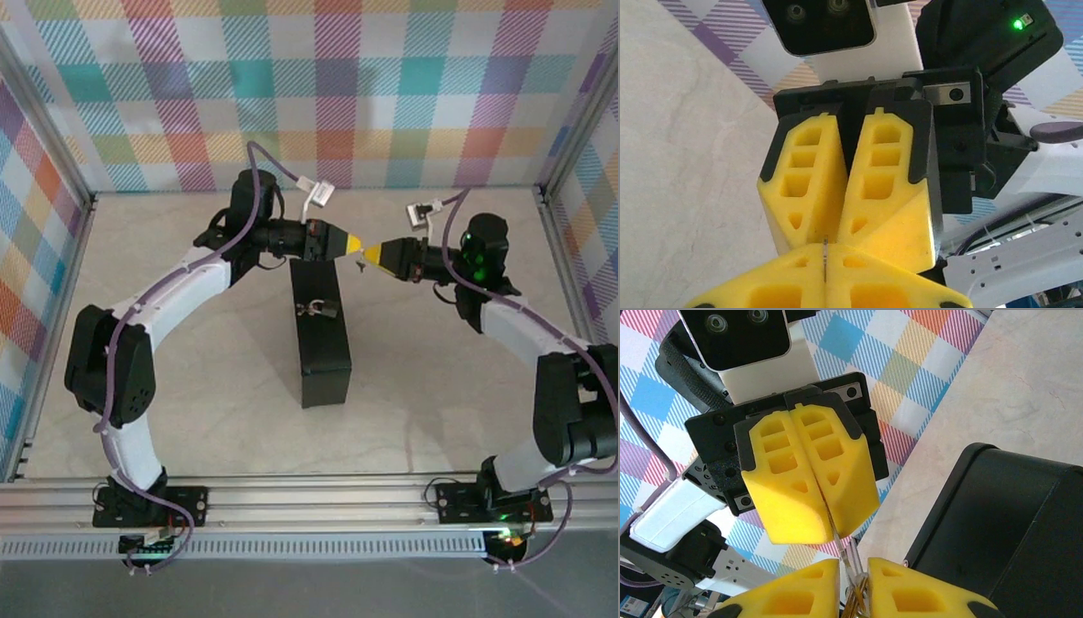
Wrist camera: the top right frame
[INFO] the thin silvery key at (825, 258) above/below tool axis (wrist cam): 1.1 centimetres up
